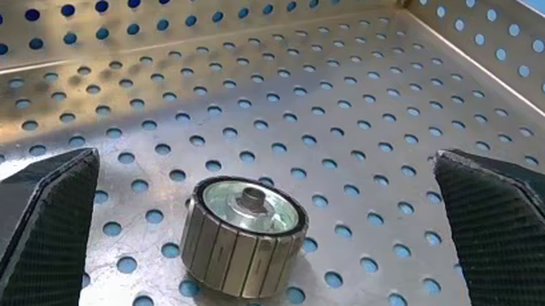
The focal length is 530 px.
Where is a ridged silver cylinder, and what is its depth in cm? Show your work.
Pixel: (244, 262)
Edges: (186, 217), (295, 258)
Span in the image = √((295 - 186)² + (258 - 217)²) = 116 px
Physical span ≈ 3.3 cm
Depth = focal length · physical span / span in the image = 530 · 3.3 / 116 = 15.1 cm
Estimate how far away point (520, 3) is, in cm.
25.4
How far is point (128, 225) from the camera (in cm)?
17.6
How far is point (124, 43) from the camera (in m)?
0.242
